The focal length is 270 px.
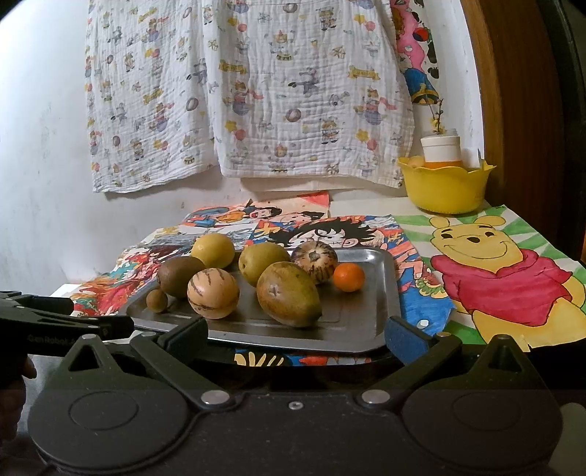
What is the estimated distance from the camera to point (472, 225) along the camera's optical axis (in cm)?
41.6

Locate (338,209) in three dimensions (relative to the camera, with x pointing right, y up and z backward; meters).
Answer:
(0.094, 0.096, -0.605)

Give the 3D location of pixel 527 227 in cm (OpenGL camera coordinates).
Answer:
(40.6, 4.4, -35.3)

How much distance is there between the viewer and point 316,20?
0.467 m

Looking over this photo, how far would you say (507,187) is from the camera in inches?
17.28

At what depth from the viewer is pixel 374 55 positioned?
47.5 cm

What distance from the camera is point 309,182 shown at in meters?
0.648

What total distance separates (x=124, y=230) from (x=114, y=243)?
94 millimetres

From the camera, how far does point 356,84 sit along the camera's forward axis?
0.519m

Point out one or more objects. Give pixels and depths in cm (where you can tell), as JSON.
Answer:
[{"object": "lemon", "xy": [213, 250], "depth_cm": 36.1}, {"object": "green pear", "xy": [262, 266]}, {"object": "small orange", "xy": [348, 277], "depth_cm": 27.6}, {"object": "striped pepino melon", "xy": [213, 293], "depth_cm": 24.4}, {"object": "mango", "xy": [287, 295], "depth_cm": 22.5}, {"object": "kiwi", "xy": [179, 276], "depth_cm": 29.8}]

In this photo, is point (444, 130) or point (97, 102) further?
point (97, 102)

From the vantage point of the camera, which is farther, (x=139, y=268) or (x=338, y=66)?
(x=338, y=66)

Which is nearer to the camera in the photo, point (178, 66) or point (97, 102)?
point (178, 66)

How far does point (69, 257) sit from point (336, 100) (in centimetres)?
126.0

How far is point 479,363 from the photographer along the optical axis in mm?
62

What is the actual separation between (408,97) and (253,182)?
43.1 cm

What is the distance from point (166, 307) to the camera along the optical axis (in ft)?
0.968

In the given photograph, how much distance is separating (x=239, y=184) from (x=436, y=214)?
0.486 metres
